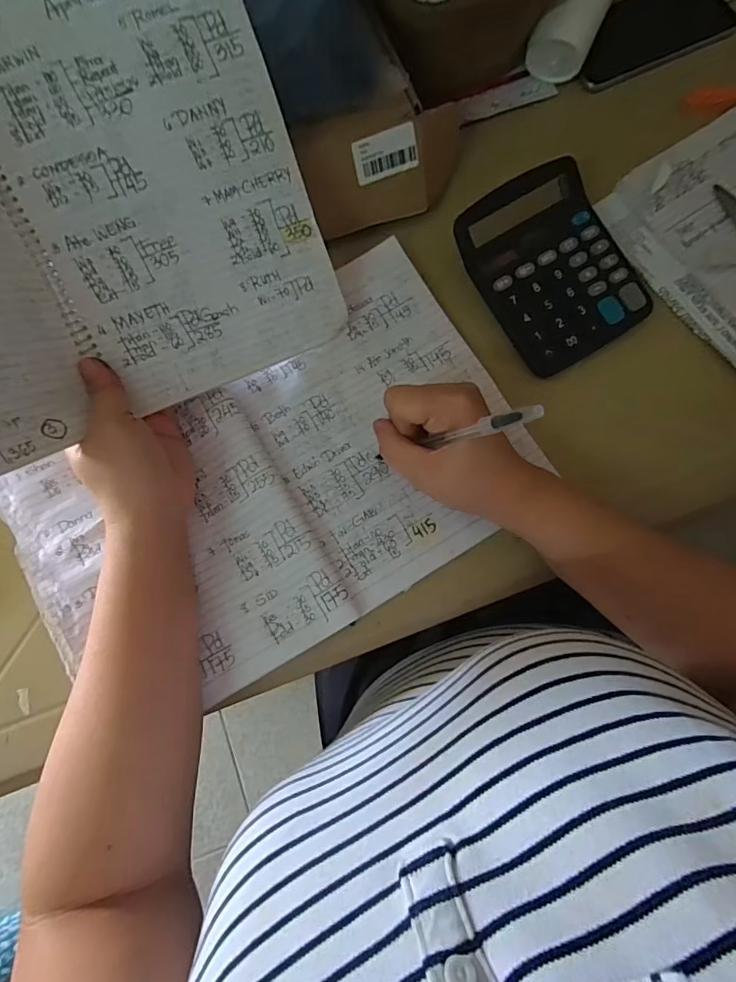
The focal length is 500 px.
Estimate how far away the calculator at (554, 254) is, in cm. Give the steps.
Opposite edges: (505, 182), (598, 350)
Real size: about 15.3 cm
Apparent size = sqrt((598 - 505)^2 + (350 - 182)^2) = 192 px
Depth = focal length * real size / apparent size = 500 * 15.3 / 192 = 39.8 cm
